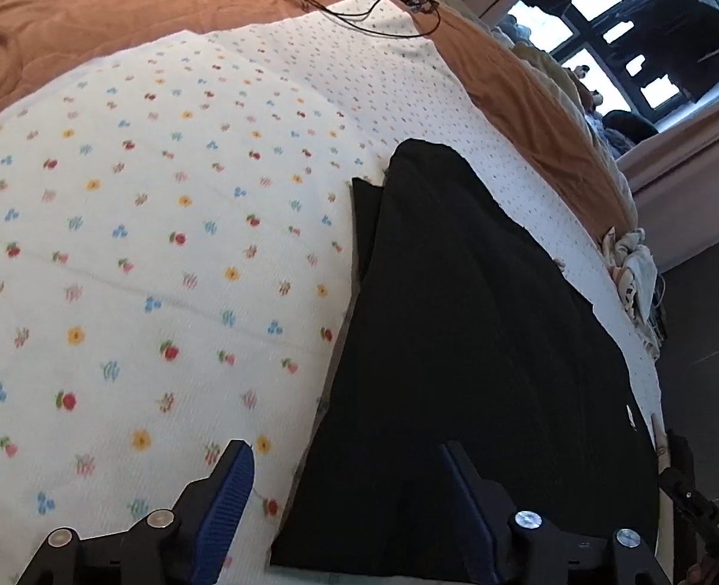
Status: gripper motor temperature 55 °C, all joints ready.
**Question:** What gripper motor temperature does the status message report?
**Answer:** The status message reports a gripper motor temperature of 55 °C.

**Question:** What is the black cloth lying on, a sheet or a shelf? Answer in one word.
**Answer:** Sheet

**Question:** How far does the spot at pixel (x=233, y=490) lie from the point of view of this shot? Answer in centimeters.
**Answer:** 9.0

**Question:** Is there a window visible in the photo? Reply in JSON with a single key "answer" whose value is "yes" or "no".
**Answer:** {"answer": "yes"}

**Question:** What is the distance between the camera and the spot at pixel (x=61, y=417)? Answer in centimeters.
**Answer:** 8.7

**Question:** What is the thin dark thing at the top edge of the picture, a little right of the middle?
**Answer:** It is a loose black cable.

